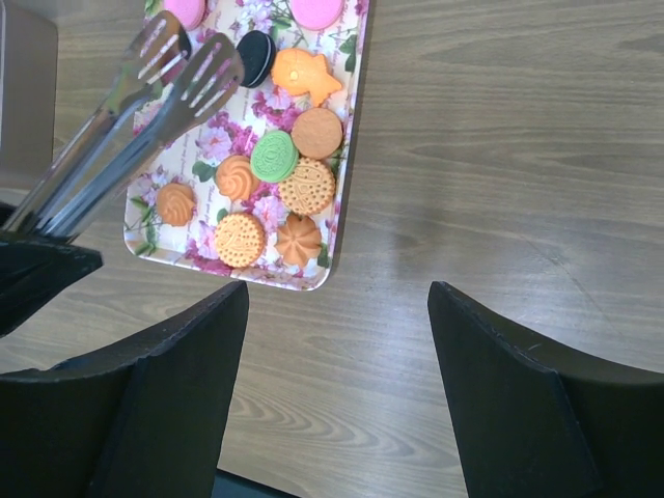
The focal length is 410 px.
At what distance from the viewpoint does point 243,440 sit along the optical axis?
37.9 centimetres

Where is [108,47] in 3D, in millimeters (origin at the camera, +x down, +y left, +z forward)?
(-207, 232, 407)

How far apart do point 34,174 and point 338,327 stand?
0.36 metres

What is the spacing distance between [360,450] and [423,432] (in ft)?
0.19

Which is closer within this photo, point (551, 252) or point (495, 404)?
point (495, 404)

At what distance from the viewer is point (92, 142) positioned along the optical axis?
244mm

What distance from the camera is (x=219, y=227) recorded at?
35.9 centimetres

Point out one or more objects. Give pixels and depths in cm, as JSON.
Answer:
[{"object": "tray", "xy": [272, 213], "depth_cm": 35.4}, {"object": "black cookie", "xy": [254, 50], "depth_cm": 33.1}]

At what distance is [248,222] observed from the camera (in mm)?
349

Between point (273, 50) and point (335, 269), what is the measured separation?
0.19 meters

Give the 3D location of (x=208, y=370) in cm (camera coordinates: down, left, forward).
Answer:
(3.3, 3.5, 11.0)

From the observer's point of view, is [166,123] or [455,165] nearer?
[166,123]

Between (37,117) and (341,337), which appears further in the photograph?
(37,117)

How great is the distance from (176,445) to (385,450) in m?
0.29

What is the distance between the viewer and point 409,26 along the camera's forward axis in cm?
31.5

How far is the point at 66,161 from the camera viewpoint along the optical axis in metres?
0.24

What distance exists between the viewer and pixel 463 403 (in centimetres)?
11.2

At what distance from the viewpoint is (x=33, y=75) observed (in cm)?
40.7
